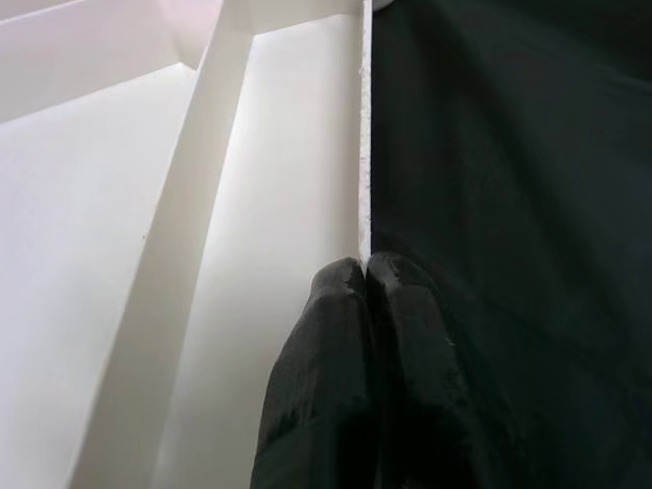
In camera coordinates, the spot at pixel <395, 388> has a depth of 6 cm.
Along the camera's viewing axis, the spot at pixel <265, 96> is 22 cm out.
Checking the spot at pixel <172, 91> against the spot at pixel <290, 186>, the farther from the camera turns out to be the spot at pixel <172, 91>.
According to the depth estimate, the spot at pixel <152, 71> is 25 cm from the camera.
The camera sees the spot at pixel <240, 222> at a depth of 18 cm.
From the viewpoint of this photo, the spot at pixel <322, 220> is 17 cm away.
